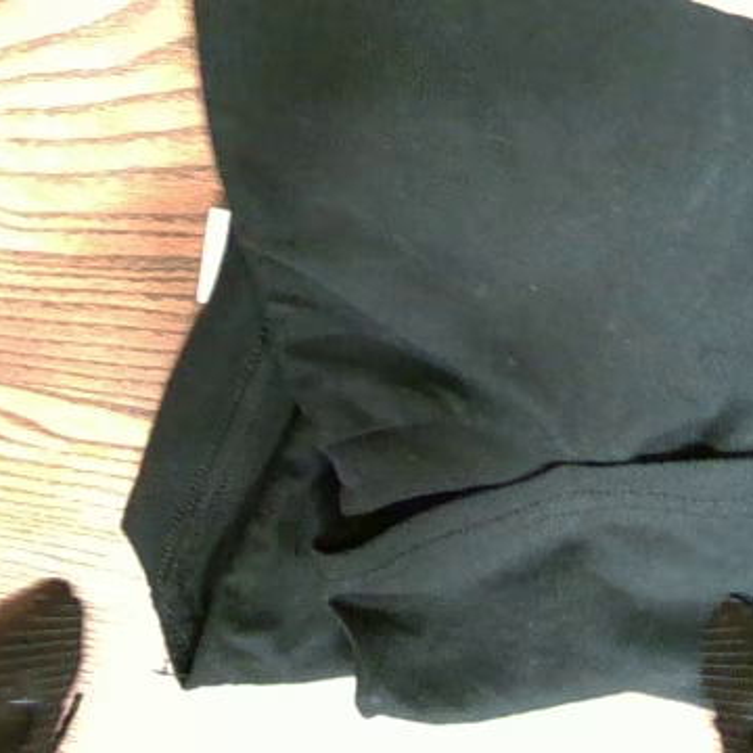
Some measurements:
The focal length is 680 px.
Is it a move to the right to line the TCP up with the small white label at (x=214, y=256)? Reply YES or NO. NO
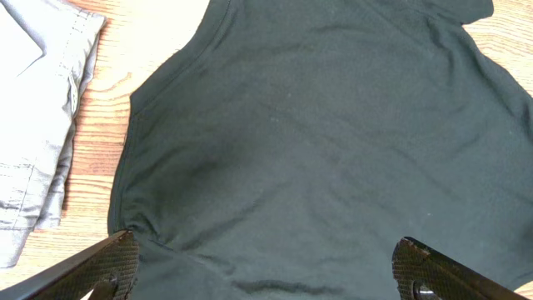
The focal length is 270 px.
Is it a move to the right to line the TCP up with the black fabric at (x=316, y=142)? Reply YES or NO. YES
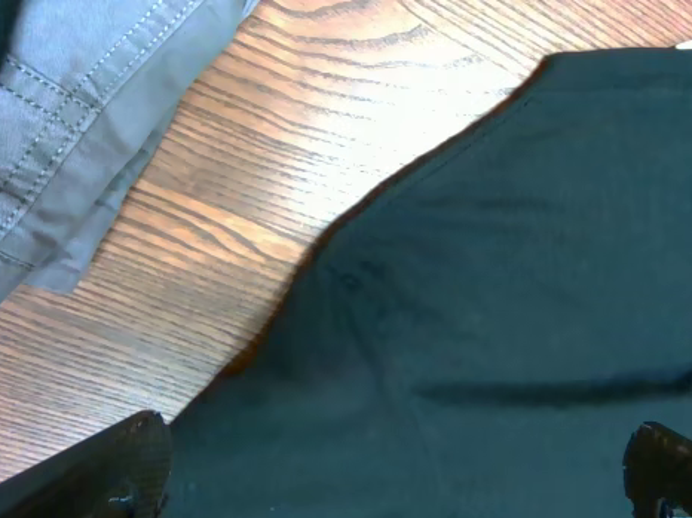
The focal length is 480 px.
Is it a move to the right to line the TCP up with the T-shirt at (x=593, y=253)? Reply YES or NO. YES
